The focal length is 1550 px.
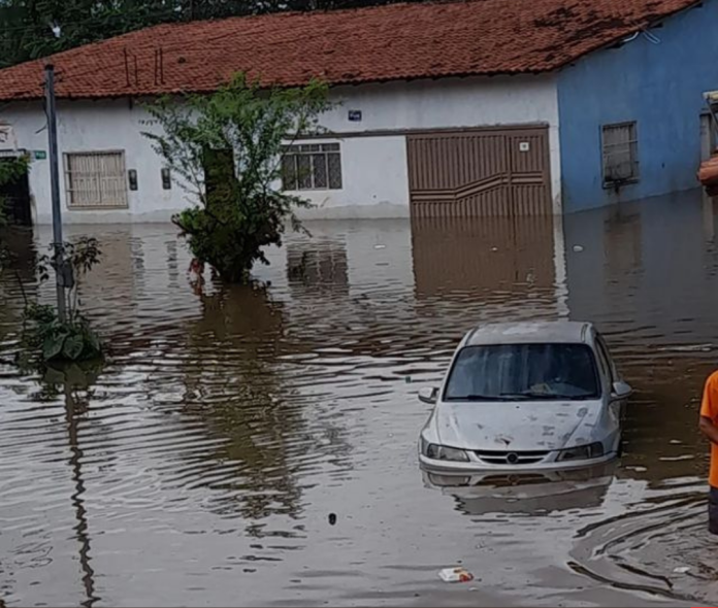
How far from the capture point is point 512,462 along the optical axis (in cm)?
1291

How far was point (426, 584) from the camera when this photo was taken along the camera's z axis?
10.2 m

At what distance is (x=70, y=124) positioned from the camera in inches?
1745

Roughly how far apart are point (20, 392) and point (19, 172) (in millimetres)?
4461

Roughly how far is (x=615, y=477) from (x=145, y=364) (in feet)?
28.3

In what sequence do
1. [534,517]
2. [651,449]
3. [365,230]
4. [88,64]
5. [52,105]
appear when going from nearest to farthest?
[534,517], [651,449], [52,105], [365,230], [88,64]

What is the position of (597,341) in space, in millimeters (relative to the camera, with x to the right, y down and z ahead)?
(2319, 366, 15047)

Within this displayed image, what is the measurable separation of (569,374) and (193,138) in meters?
14.1

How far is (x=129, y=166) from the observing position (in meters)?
43.8

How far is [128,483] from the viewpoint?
13.6m

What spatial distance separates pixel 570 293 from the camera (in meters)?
24.6

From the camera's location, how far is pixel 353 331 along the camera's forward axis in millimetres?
21812

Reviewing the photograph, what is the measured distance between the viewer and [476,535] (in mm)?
11383

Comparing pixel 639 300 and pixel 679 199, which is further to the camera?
pixel 679 199

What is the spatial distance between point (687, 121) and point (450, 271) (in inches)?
678

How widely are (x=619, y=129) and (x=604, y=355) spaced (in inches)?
1075

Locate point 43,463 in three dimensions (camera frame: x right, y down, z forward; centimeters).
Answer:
(-297, 150, 1462)

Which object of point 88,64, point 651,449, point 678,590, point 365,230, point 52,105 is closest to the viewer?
point 678,590

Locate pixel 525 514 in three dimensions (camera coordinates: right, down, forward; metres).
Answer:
(1.28, 1.62, 11.88)

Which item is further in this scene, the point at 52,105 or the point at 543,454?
the point at 52,105

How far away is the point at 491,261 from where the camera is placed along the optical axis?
1167 inches

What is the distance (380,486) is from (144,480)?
216 centimetres
